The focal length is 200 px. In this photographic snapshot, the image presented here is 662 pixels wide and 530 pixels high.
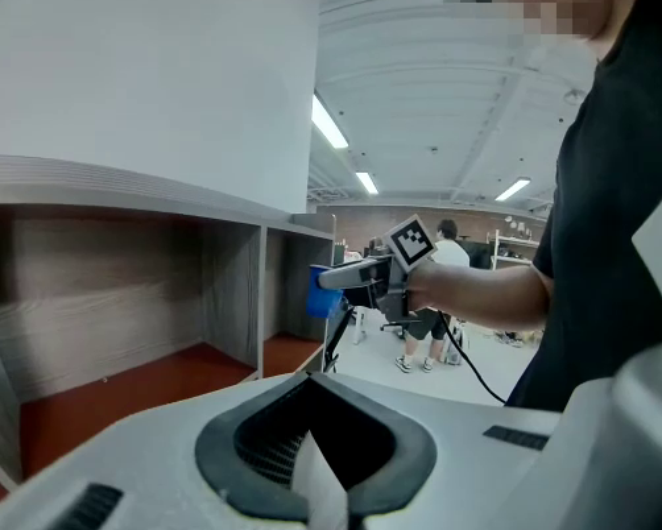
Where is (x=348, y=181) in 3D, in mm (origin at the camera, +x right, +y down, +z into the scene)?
(443, -1982, 4561)

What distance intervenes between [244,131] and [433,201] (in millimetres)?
5160

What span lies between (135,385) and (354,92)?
2733 mm

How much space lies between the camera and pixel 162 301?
0.747ft

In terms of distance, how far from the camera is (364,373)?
1.960 m

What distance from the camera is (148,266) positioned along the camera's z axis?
0.679ft

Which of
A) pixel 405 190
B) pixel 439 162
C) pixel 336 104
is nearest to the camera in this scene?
pixel 336 104

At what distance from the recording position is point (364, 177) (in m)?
3.641

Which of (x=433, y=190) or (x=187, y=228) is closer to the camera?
(x=187, y=228)

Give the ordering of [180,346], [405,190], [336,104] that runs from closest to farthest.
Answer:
[180,346] → [336,104] → [405,190]

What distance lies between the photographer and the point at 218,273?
27.3 cm

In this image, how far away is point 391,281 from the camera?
287mm

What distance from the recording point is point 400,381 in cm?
185.3

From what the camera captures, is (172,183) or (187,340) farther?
(187,340)

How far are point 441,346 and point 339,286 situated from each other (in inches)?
88.38

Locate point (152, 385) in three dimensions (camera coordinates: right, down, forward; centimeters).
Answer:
(-21.8, 15.0, 16.3)

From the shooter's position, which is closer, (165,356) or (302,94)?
(165,356)

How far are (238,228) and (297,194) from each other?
342 mm

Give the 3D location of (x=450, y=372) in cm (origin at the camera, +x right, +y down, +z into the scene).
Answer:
(144.4, 124.4, 202.7)

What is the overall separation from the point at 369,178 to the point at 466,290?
3.888 m

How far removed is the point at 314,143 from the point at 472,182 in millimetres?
3446

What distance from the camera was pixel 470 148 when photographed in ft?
8.550

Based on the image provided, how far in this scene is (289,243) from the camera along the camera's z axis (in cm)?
52.2
